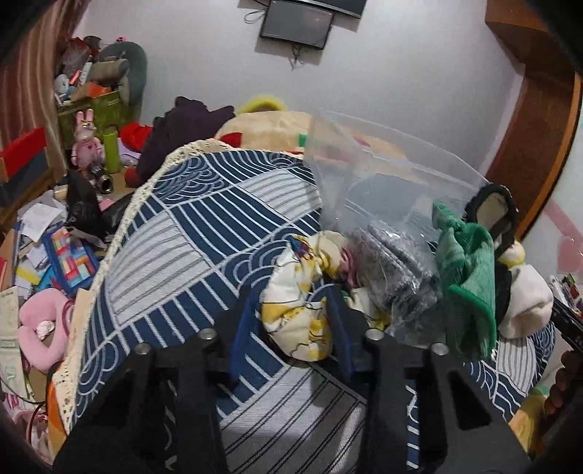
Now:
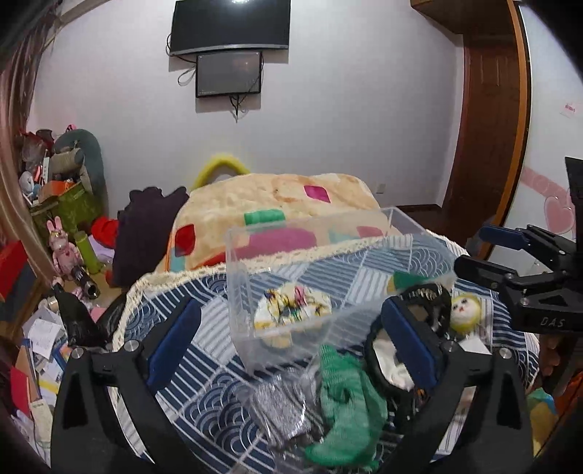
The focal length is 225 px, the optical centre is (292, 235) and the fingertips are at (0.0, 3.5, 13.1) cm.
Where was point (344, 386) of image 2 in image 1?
[476, 228]
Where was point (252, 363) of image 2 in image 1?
[332, 222]
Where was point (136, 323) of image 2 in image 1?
[177, 172]
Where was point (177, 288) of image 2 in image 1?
[238, 152]
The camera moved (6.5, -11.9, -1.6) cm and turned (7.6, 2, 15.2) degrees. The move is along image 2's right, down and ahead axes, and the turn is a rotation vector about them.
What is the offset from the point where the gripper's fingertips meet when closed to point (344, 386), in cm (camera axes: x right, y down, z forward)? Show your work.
In image 1: (476, 228)
Lens distortion: too large to triangulate
Depth by eye ≈ 12.4 cm
Right of the camera ≈ 3.5 cm
Down from the camera ≈ 10.2 cm
From the fingertips = (right, down, depth) - fingertips = (3.5, 10.2, 12.4) - (0.0, 3.5, 13.1) = (3.5, 6.7, -0.7) cm
Would the fingertips close on that exact spot? no
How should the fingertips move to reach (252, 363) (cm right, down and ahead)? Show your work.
In image 1: (332, 222)
Lens distortion: too large to triangulate
Depth by eye ≈ 17.8 cm
Right of the camera ≈ -3.6 cm
Down from the camera ≈ 11.6 cm
From the fingertips = (right, down, depth) - fingertips = (-3.6, 11.6, 17.8) - (0.0, 3.5, 13.1) = (-3.6, 8.1, 4.7) cm
Would the fingertips close on that exact spot? no
